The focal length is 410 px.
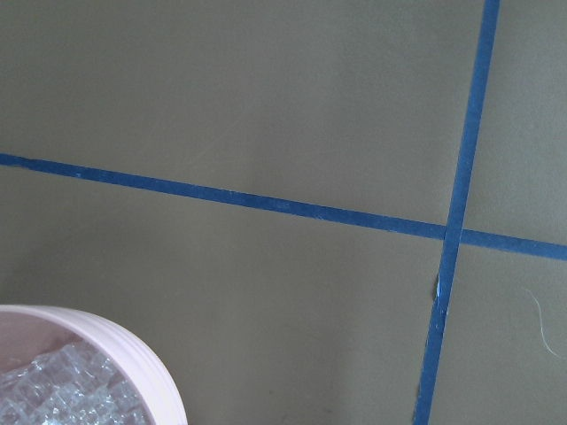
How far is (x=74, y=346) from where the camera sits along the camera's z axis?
0.289 metres

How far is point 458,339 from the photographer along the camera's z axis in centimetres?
28.1

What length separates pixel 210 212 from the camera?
1.023 ft

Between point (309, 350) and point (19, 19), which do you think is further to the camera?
point (19, 19)

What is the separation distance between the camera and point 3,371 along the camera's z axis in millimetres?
295

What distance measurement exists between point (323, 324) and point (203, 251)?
0.105m

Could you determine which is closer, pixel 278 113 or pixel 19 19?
pixel 278 113

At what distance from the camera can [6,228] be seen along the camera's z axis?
13.30 inches

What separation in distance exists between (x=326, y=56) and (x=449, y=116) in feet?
0.323

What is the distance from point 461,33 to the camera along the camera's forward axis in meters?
0.288

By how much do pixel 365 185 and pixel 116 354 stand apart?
0.629 ft

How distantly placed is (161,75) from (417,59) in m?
0.194

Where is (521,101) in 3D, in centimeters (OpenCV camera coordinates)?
(16.3, -7.5, 28.1)

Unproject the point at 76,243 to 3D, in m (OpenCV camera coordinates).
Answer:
(-0.166, 0.026, 0.328)

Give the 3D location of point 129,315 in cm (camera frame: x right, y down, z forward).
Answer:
(-12.0, 8.1, 31.8)

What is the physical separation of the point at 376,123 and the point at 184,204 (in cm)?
15.6

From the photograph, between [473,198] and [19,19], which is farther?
[19,19]

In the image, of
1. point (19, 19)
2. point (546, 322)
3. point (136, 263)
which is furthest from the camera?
point (19, 19)

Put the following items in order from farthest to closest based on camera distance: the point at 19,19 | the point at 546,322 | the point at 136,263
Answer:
the point at 19,19 → the point at 136,263 → the point at 546,322

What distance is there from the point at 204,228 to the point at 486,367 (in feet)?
0.728

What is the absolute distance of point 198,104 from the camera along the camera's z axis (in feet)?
1.038

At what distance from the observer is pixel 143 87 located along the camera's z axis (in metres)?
0.324

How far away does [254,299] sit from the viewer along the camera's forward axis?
11.97 inches
